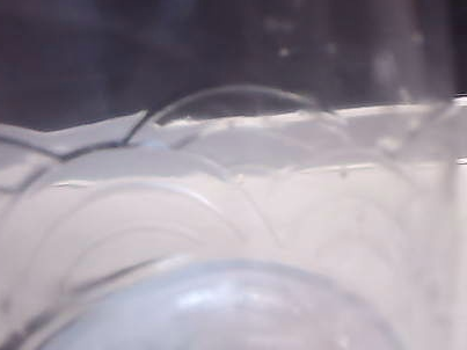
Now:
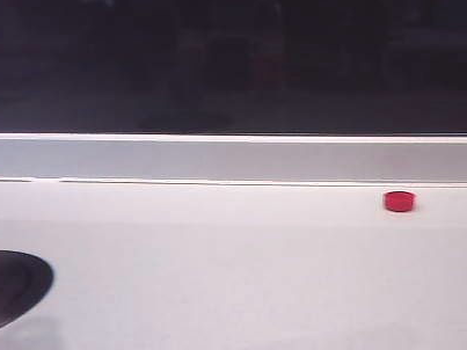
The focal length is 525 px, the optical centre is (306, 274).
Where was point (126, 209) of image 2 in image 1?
[310, 217]
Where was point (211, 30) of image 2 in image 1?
out of view
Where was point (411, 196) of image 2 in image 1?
out of view
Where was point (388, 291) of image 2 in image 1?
out of view
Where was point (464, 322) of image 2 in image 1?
out of view
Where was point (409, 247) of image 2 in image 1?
out of view
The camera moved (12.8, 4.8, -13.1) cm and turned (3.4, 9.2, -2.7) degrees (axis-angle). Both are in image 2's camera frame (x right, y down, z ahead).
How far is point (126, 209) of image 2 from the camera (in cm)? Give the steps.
Same point in image 1: (310, 217)
Lens distortion: small
With the camera's turn undone = (310, 217) rotated by (-3.4, -9.2, 2.7) degrees = (227, 246)
Shift in x = 227 - 126 = 101 px
Pixels from centre = 227 - 306 = -79 px
Depth = (focal length * move right - pixels from centre * move ahead) / shift = (525 * 12.8 - (-79) * (-13.1)) / 101 = (6720 - 1034.9) / 101 = 5685.1 / 101 = 56.3 cm
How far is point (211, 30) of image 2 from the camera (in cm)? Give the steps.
Same point in image 1: out of view, so can't triangulate
Depth by eye: about 60.8 cm
